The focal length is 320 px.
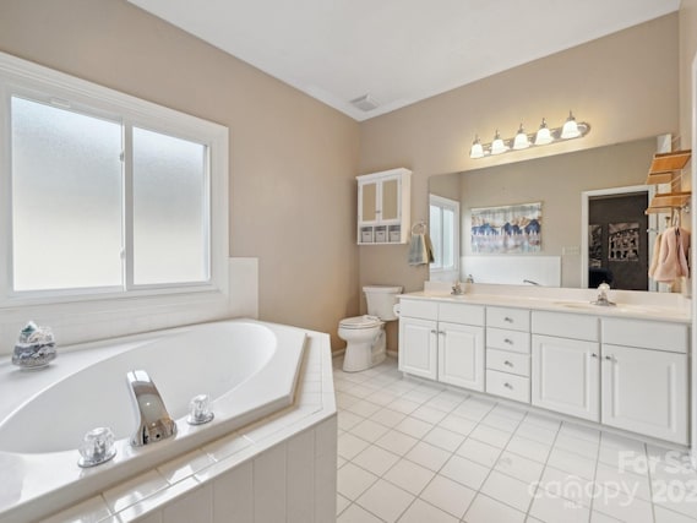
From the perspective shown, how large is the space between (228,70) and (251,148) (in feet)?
1.96

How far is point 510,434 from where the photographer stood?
1996 mm

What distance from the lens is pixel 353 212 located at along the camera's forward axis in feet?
12.1

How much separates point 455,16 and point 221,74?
174 centimetres

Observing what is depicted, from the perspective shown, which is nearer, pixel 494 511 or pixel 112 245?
pixel 494 511

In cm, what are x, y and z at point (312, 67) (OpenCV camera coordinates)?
(-30, -164, 273)

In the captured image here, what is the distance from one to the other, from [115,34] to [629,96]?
336 cm

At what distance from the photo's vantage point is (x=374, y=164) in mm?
3651

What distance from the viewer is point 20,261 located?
1.72 m

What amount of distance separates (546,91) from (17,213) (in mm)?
3587

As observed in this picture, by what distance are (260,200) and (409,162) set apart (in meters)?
1.60

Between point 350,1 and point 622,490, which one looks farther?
point 350,1

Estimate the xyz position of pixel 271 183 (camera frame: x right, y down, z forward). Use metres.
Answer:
(-0.68, -0.69, 2.85)

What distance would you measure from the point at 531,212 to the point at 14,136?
3379mm

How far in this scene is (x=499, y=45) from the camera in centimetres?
242

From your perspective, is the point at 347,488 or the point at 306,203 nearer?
the point at 347,488

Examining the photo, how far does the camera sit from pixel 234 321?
2393 millimetres

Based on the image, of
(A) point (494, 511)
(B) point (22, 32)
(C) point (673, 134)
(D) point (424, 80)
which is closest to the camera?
(A) point (494, 511)

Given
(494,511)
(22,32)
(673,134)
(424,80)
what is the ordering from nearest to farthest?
(494,511)
(22,32)
(673,134)
(424,80)

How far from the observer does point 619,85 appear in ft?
7.31

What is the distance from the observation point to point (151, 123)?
2.13m

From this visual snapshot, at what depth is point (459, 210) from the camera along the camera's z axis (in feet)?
9.86

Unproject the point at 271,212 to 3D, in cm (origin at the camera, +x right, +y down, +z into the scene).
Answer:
(-68, -43, 285)
